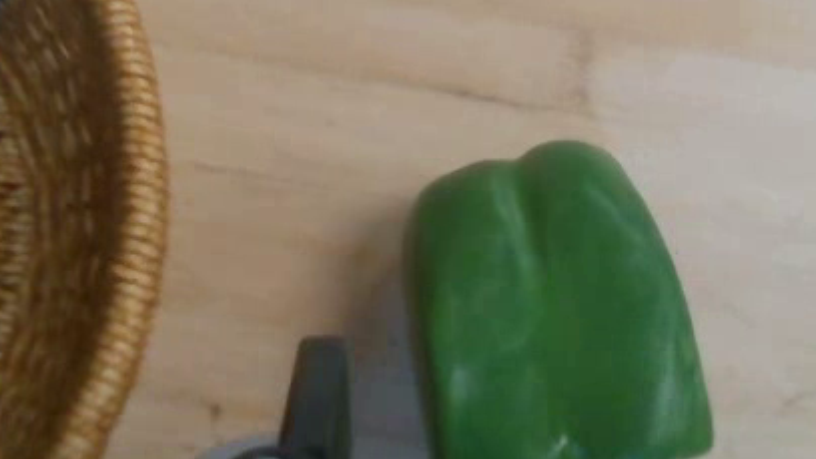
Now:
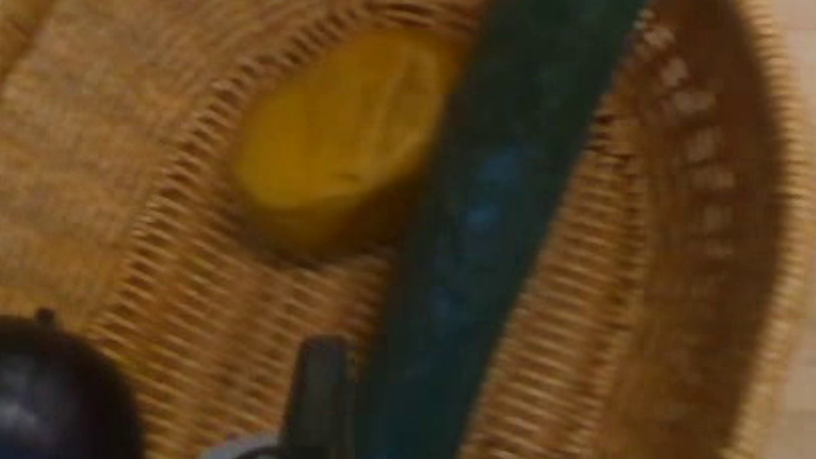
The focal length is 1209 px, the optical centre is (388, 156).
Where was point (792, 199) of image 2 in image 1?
[121, 278]
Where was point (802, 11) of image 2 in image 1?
[249, 32]
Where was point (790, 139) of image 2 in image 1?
[133, 202]
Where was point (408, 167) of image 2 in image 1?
out of view
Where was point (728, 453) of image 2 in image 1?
out of view
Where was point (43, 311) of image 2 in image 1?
out of view
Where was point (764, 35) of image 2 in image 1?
[127, 68]
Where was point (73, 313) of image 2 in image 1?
out of view
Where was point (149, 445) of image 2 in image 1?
out of view
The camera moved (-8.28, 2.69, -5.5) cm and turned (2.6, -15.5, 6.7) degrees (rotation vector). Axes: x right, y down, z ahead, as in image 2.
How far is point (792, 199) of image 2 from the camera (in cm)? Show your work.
Match in image 1: (121, 278)
Lens distortion: small
Corrected for the turn = (121, 278) rotated by (-2.6, 15.5, -6.7) degrees = (470, 342)
Shift in x = 470 - 792 = -322 px
Pixels from centre = 470 - 388 = 82 px
Depth = (focal length * move right - pixels from centre * move ahead) / shift = (1209 * (-8.28) - 82 * (-5.5)) / (-322) = (-10010.52 - (-451)) / (-322) = -9559.52 / (-322) = 29.7 cm
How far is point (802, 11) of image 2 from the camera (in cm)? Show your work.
Match in image 1: (249, 32)
Lens distortion: small
Corrected for the turn = (249, 32) rotated by (-2.6, 15.5, -6.7) degrees = (567, 85)
Shift in x = 567 - 802 = -235 px
Pixels from centre = 567 - 388 = 179 px
Depth = (focal length * move right - pixels from centre * move ahead) / shift = (1209 * (-8.28) - 179 * (-5.5)) / (-235) = (-10010.52 - (-984.5)) / (-235) = -9026.02 / (-235) = 38.4 cm
